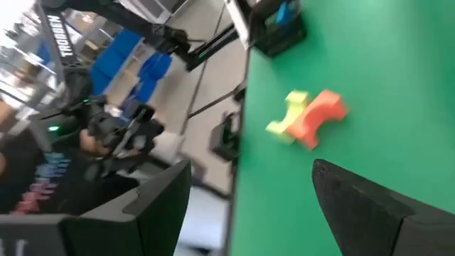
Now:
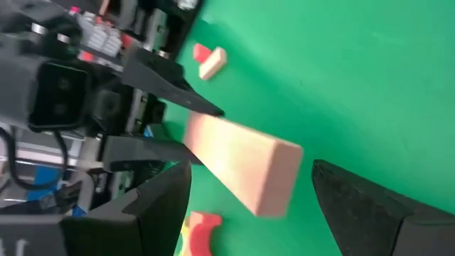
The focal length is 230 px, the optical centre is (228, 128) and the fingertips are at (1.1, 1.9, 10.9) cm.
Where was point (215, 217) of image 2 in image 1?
[342, 108]
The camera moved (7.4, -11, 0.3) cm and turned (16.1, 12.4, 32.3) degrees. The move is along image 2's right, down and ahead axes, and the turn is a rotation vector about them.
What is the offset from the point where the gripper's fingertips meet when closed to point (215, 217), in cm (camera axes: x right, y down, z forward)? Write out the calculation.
Same point in image 1: (342, 108)
Lens distortion: small
Corrected for the turn = (342, 108) rotated by (-16.1, -12.4, -32.3) degrees = (278, 129)
Shift in y = 129 - 217 = -88 px
Pixels from centre = 129 - 128 = 1 px
Depth = (focal length * move down - pixels from centre * move ahead) / shift = (230 * (-11) - 1 * 0.3) / (-88) = (-2530 - 0.3) / (-88) = -2530.3 / (-88) = 28.8 cm
Right of the camera = (x - centre x) * depth / focal length = (215 - 228) * 28.8 / 230 = -1.6 cm
Down from the camera = (y - centre y) * depth / focal length = (217 - 128) * 28.8 / 230 = 11.1 cm
Offset = (right, down, depth) - fingertips = (-1.6, 11.1, 28.8) - (1.1, 1.9, 10.9) = (-2.7, 9.2, 17.9) cm
Between the fingers? no
